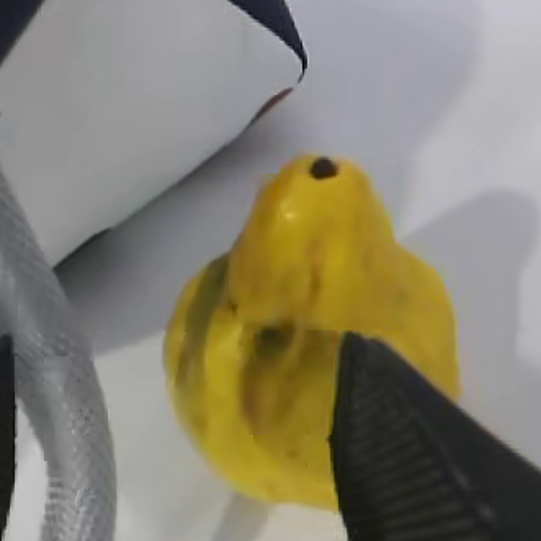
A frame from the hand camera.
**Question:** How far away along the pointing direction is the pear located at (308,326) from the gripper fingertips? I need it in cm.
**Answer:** approximately 4.9 centimetres

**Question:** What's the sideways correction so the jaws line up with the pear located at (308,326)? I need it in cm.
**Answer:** 3.1 centimetres right

